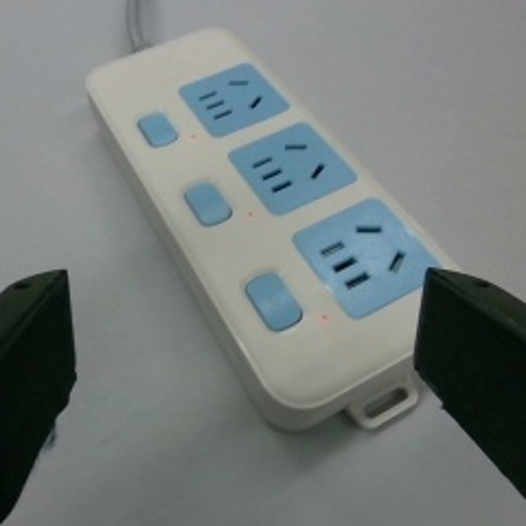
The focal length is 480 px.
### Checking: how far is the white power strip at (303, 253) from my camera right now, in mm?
About 148 mm

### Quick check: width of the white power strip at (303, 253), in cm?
About 7.1 cm

